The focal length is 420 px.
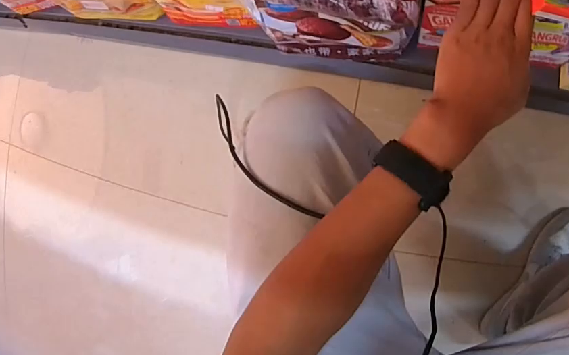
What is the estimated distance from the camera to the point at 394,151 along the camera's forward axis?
1.025 ft

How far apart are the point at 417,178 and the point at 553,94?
11.35 inches

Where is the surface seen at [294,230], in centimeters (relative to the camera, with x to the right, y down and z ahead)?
(0.8, 4.9, 38.2)

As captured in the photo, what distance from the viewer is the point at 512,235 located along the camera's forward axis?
0.62 meters

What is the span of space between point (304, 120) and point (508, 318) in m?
0.42

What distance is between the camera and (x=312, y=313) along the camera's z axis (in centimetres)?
27.9

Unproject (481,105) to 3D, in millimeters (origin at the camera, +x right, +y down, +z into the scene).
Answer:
(151, -53, 292)

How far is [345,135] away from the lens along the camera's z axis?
1.407 ft

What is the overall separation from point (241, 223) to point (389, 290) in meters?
0.16

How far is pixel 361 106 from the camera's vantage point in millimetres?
683

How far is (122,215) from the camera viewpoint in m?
0.81

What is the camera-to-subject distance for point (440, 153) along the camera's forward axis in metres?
0.29

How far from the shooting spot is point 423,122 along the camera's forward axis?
0.30 meters

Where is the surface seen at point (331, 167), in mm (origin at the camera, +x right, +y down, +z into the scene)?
(46, -9, 408)

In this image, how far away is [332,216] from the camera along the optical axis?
0.30 metres
